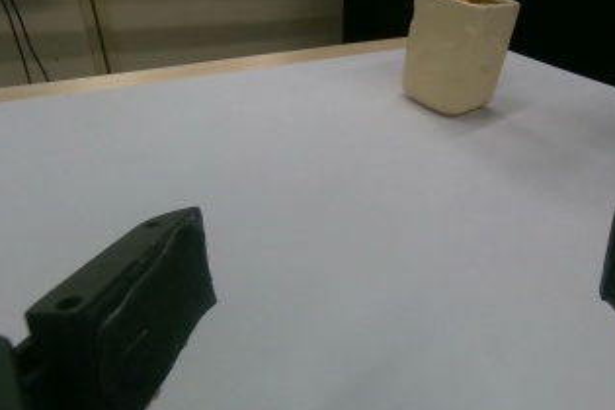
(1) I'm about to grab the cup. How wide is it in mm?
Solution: About 97 mm.
